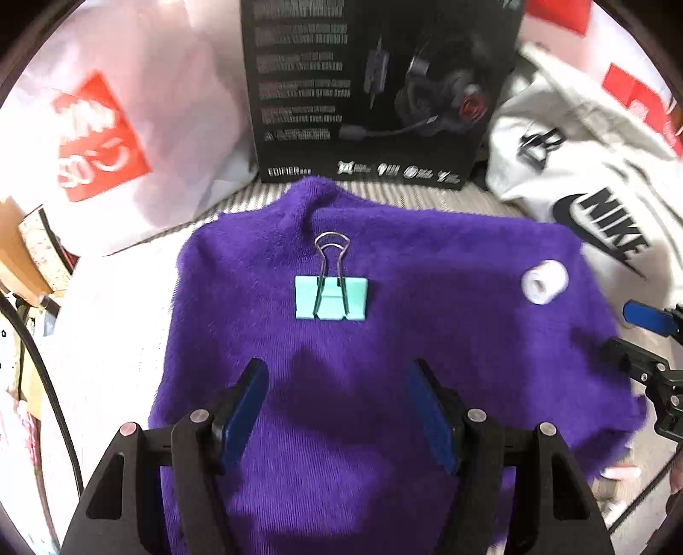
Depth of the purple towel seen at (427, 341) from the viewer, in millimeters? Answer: Depth: 153 mm.
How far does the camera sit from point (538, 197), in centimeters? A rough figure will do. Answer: I'd estimate 19 cm.
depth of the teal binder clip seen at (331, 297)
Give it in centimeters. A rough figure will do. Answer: Estimated at 15 cm.
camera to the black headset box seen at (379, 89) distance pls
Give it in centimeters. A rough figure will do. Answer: About 15 cm from the camera.
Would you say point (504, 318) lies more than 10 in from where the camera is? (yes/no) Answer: No
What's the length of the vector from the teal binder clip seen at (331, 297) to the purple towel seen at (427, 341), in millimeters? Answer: My estimate is 65 mm.
